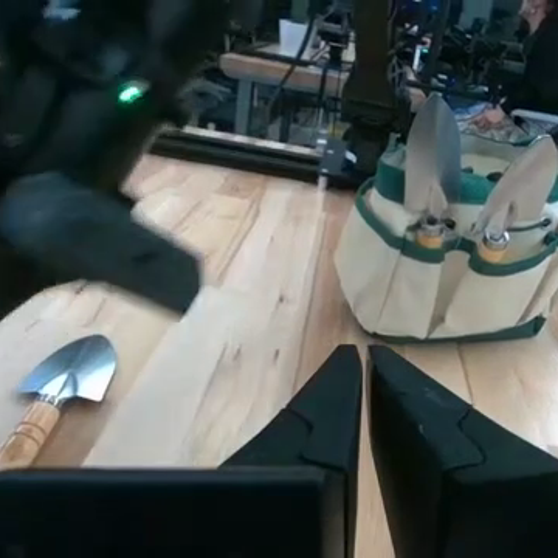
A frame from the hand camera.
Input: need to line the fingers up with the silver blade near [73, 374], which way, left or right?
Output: left
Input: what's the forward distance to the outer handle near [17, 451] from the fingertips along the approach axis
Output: 11.9 cm along the approach axis.
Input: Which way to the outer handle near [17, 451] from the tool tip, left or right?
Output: For the outer handle near [17, 451], it's left.
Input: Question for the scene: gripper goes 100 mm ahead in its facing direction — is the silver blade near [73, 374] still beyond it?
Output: yes
